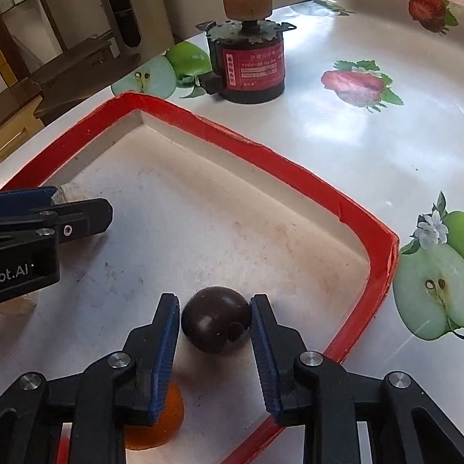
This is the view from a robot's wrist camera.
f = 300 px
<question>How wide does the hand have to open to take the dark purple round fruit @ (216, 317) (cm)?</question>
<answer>approximately 2.8 cm</answer>
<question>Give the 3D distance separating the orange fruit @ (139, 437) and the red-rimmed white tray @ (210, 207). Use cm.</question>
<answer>approximately 12.1 cm</answer>
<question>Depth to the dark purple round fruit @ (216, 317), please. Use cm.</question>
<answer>approximately 11.0 cm</answer>
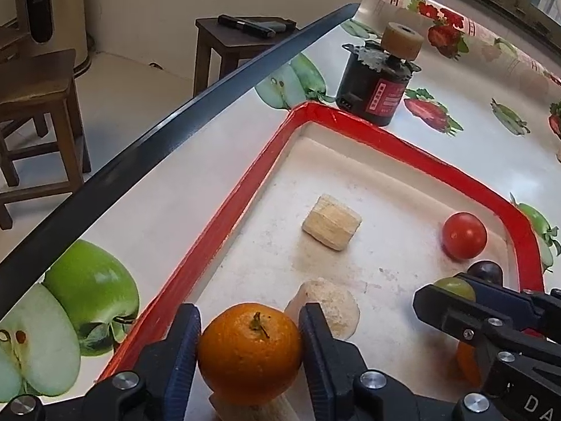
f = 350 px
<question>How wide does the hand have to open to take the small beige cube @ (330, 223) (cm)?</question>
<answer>approximately 2.6 cm</answer>
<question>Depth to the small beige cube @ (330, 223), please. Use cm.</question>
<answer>approximately 18.3 cm</answer>
